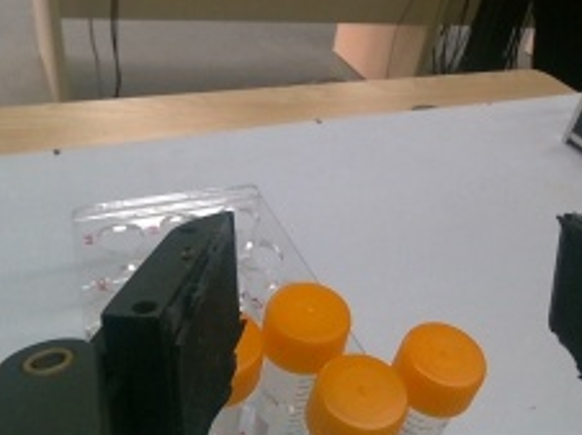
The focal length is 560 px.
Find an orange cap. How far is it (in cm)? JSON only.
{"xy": [356, 405], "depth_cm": 11.6}
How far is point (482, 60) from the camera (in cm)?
155.3
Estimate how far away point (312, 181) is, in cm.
39.7
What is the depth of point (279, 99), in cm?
52.9
